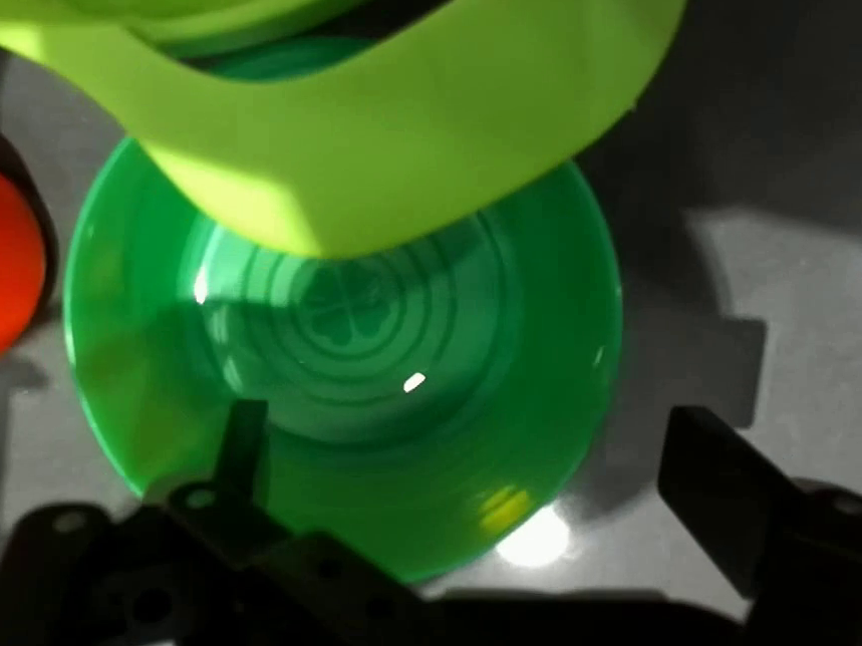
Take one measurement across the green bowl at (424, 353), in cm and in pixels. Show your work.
Physical span ≈ 12.3 cm
Edges: (67, 349), (612, 379)
Span in the image = √((612 - 67)² + (379 - 349)²) = 546 px
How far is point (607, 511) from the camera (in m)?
0.215
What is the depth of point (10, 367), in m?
0.224
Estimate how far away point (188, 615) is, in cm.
11.5
